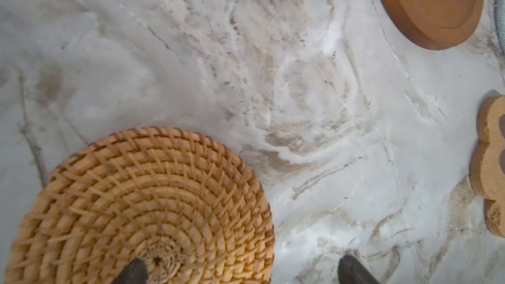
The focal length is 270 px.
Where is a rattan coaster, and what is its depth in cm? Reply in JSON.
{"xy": [155, 196], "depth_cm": 11.3}
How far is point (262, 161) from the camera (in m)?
0.139
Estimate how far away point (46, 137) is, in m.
0.105
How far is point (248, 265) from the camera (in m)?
0.127
